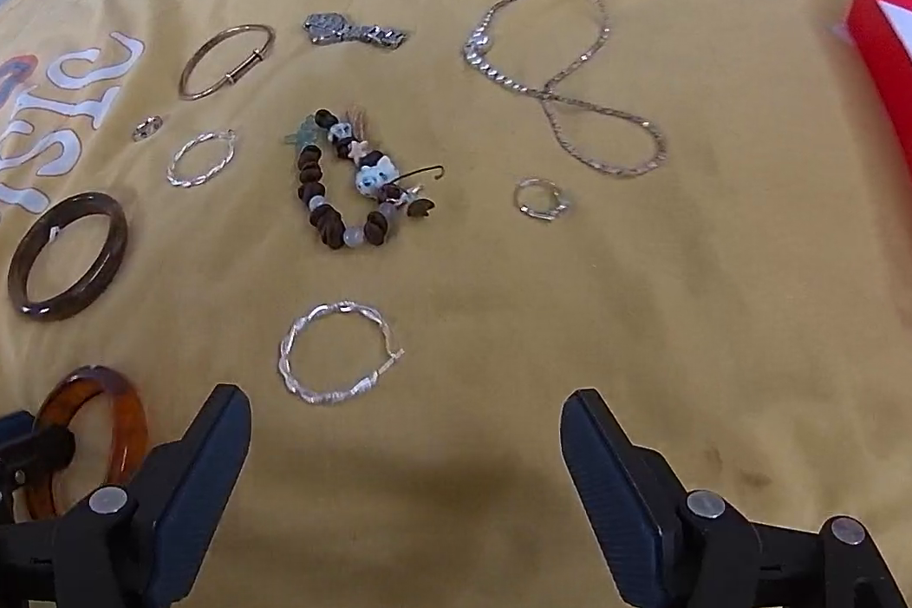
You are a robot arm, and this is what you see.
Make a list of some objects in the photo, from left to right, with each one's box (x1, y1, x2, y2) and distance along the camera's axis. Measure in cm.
- dark brown bangle: [7, 192, 128, 321]; 20.3 cm
- brown beaded bracelet: [289, 109, 433, 250]; 20.0 cm
- silver hair clip: [304, 13, 407, 49]; 28.9 cm

